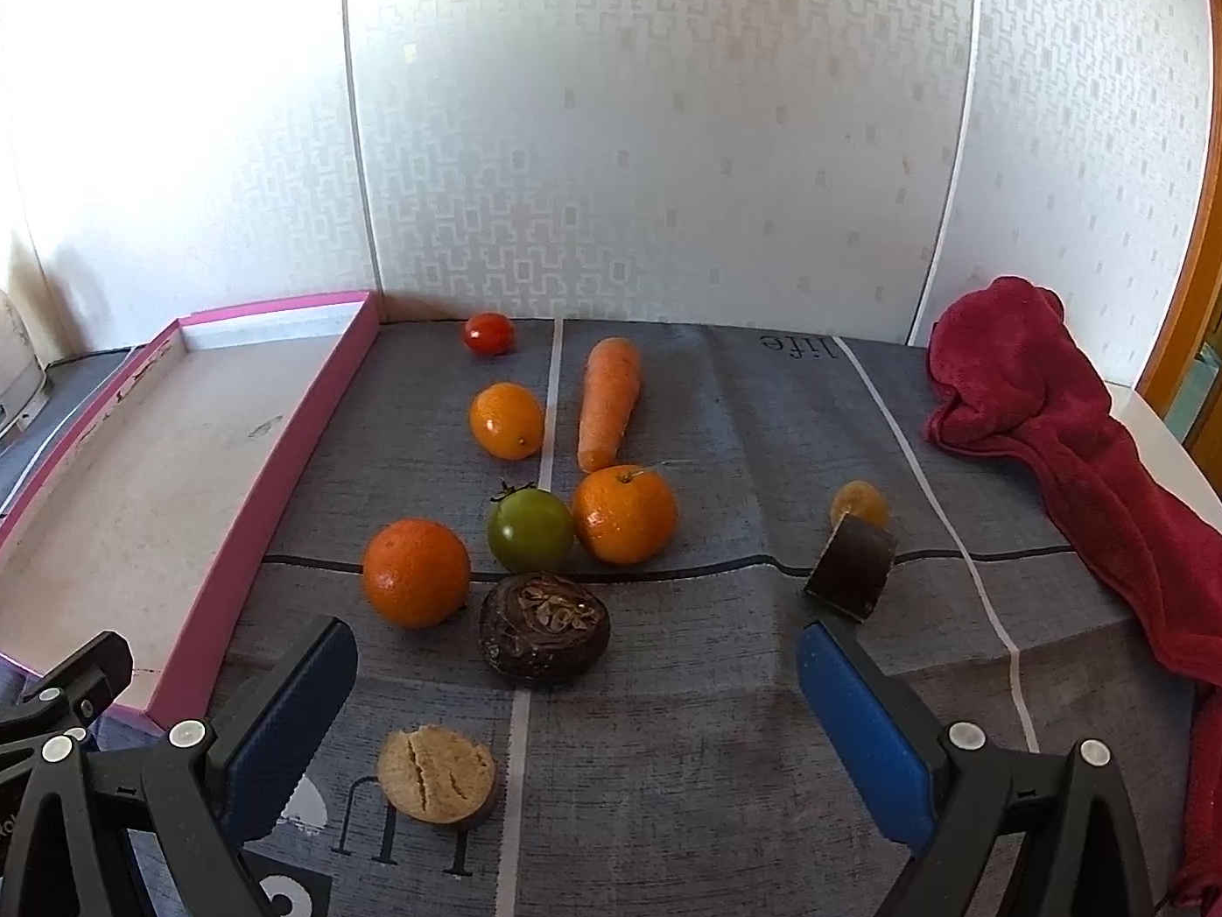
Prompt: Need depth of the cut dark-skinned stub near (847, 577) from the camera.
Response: Looks like 17.0 cm.

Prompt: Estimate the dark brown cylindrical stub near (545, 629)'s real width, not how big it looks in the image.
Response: My estimate is 4.2 cm.

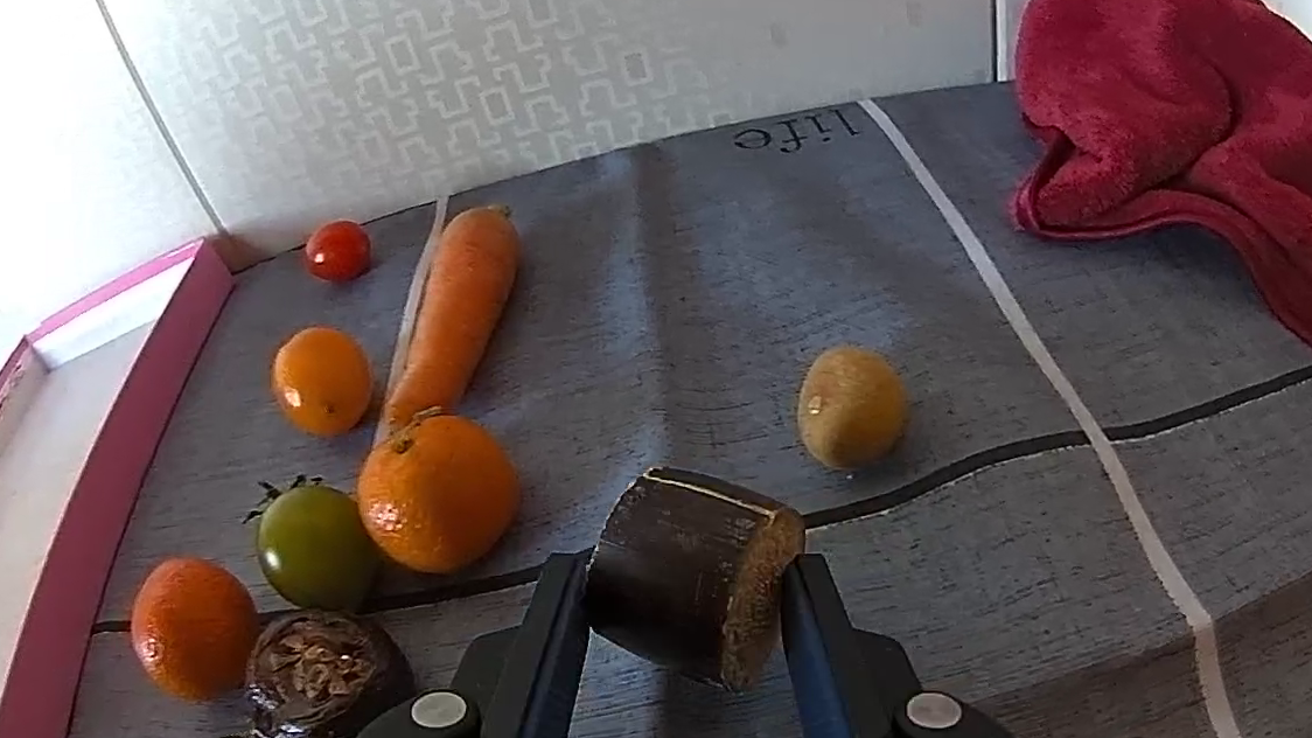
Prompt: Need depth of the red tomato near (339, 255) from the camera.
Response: Looks like 27.4 cm.

